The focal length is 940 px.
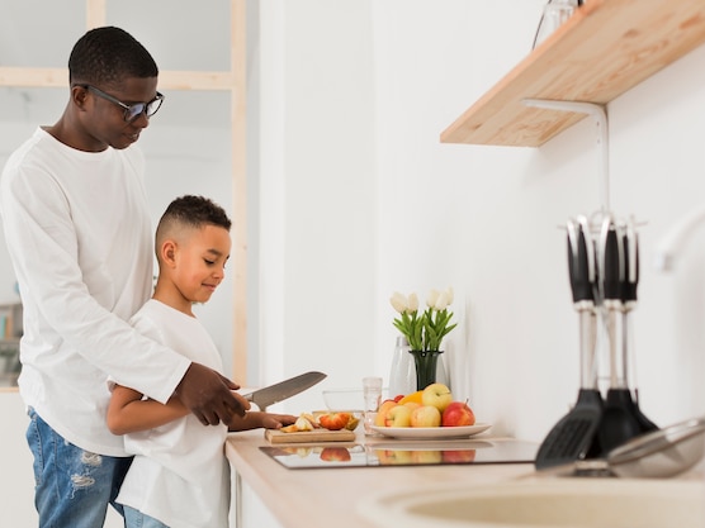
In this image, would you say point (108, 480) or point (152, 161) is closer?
point (108, 480)

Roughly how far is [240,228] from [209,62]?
743 mm

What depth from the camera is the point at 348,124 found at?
122 inches

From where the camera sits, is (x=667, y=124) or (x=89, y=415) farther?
(x=89, y=415)

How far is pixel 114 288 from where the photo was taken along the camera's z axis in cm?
200

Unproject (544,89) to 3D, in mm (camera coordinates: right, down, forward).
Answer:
(282, -257, 1384)

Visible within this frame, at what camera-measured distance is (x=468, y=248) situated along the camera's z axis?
213 centimetres

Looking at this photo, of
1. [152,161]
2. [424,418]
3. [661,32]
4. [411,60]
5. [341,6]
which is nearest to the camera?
[661,32]

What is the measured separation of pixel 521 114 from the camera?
153 cm

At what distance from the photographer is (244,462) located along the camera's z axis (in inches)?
58.0

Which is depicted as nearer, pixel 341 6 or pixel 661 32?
pixel 661 32

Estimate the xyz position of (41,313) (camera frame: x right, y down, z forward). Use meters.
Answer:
(-0.64, 0.10, 1.93)

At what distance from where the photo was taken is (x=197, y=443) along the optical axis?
72.8 inches

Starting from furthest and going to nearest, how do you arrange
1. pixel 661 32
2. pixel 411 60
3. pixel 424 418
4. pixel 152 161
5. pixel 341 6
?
pixel 152 161, pixel 341 6, pixel 411 60, pixel 424 418, pixel 661 32

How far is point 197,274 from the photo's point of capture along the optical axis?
6.54 ft

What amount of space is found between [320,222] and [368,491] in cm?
201

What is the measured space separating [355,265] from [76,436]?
1.33 m

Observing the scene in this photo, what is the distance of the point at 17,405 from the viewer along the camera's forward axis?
368 cm

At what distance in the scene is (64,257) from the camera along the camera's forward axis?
1865 mm

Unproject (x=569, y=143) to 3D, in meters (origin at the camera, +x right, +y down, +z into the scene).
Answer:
(0.37, -0.20, 1.59)

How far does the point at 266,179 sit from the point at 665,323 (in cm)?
250

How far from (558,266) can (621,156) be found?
28 centimetres

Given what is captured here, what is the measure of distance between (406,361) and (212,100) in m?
2.21
